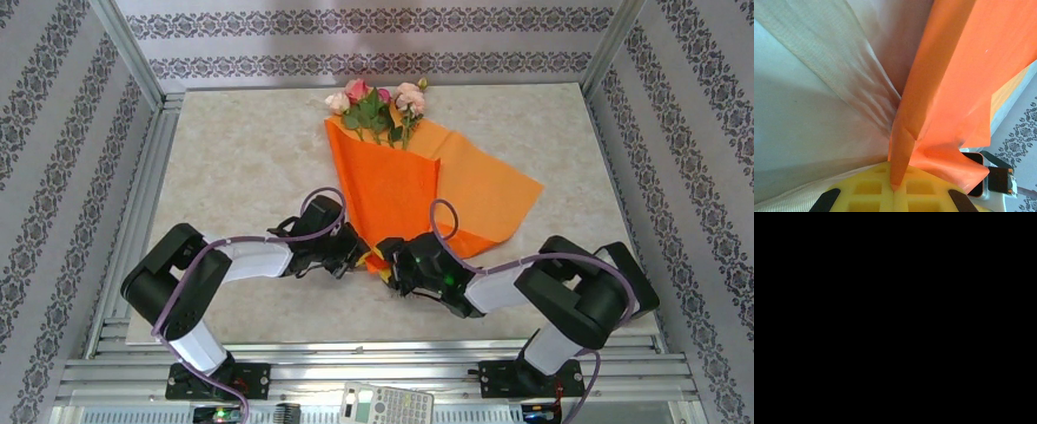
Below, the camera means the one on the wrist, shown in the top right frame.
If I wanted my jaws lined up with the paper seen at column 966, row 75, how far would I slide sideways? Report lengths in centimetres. Centering the tool tip on the paper seen at column 966, row 75 calls for a sideways translation of 6.3 cm right.
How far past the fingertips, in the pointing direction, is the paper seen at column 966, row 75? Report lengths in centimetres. The approach-axis offset between the TCP and the paper seen at column 966, row 75 is 7.9 cm.
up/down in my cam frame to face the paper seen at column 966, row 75 From the wrist cam's viewpoint, getting the tool on the paper seen at column 966, row 75 means going up.
